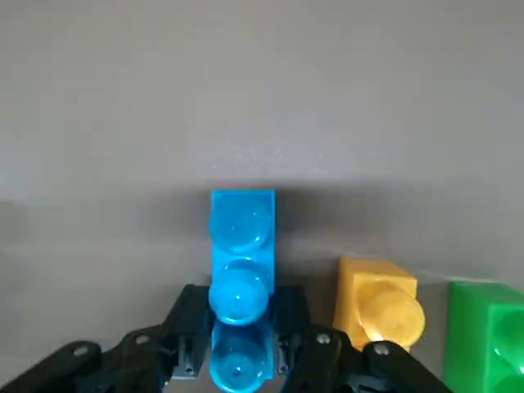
What width must the gripper clear to close on the blue block at (242, 214)?
Answer: About 28 millimetres.
The length of the blue block at (242, 214) is what?
Answer: About 60 millimetres.
